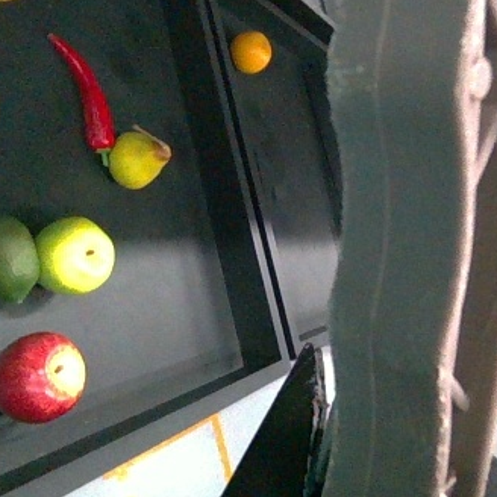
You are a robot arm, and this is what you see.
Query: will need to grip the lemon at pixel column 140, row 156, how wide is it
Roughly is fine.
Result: around 6 cm
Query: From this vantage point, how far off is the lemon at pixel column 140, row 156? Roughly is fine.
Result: around 74 cm
